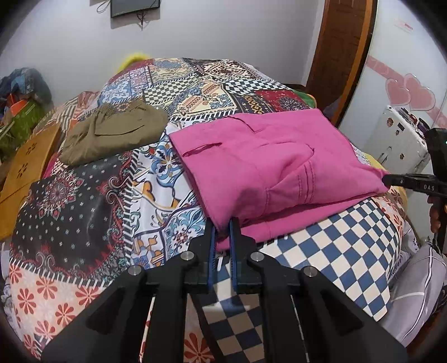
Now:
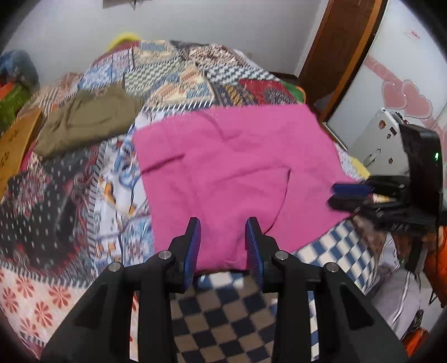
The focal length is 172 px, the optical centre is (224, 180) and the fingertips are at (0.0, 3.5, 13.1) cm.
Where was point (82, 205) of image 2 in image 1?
[117, 206]
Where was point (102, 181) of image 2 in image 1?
[137, 185]
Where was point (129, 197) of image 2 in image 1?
[170, 194]
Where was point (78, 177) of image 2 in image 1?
[112, 179]
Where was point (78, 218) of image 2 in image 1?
[113, 218]
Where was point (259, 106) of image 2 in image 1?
[278, 112]
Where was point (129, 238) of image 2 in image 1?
[175, 229]
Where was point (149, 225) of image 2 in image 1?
[196, 215]
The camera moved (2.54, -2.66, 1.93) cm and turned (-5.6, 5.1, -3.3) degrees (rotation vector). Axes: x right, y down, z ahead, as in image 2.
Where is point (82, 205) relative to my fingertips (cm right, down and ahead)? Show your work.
Same point in image 1: (117, 206)
Lens distortion: too large to triangulate
Estimated depth ≈ 17.2 cm
Right of the camera ≈ -19.2 cm
Down from the camera ≈ 3.4 cm
Offset = (right, down, depth) - fingertips = (-19.2, 3.4, 17.2) - (0.0, 3.5, 13.1) = (-19.2, -0.1, 4.1) cm
If I closed now, would that point be between the fingertips? no
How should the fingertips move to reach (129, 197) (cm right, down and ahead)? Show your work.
Same point in image 1: (170, 194)
Lens distortion: too large to triangulate
Estimated depth ≈ 18.6 cm
Right of the camera ≈ -11.5 cm
Down from the camera ≈ 2.1 cm
Offset = (right, down, depth) - fingertips = (-11.5, 2.1, 18.6) - (0.0, 3.5, 13.1) = (-11.5, -1.4, 5.5) cm
If I closed now, would that point be between the fingertips? no
